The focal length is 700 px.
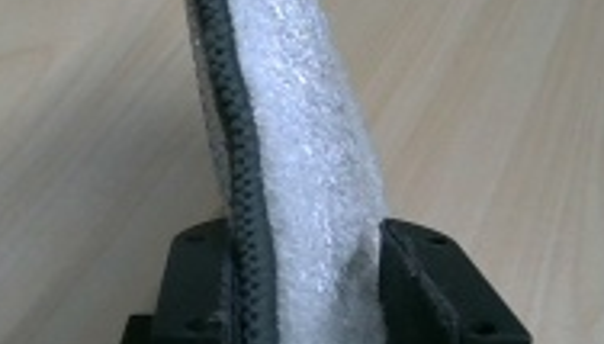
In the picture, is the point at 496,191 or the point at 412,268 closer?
the point at 412,268

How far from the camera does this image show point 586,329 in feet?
0.65

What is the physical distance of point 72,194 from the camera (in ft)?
0.56

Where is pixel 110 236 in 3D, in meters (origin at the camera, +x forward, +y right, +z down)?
(0.167, -0.047, 0.016)

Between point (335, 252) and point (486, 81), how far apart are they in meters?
0.16

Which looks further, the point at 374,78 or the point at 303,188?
the point at 374,78

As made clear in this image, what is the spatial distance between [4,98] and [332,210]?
0.11 metres

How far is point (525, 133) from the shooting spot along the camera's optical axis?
9.33 inches

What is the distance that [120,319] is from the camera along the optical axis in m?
0.16

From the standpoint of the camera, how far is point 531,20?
0.27 metres

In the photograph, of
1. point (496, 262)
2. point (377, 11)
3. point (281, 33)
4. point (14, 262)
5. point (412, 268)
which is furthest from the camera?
point (377, 11)

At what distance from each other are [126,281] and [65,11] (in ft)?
0.29

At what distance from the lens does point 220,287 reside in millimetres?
86

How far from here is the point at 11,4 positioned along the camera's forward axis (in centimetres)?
19.8

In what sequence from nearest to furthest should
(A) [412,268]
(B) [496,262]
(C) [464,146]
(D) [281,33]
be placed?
(A) [412,268] → (D) [281,33] → (B) [496,262] → (C) [464,146]

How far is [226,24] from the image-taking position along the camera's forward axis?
11.4cm

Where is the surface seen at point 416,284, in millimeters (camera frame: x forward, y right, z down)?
(88, 14, 14)

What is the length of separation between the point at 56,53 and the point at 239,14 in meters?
0.10

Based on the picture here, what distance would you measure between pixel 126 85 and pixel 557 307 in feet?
0.45

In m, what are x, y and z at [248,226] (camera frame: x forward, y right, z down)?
(0.096, -0.008, 0.008)

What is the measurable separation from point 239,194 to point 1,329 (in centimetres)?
8.0

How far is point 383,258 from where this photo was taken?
10.5 cm

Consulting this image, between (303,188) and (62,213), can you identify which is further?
(62,213)
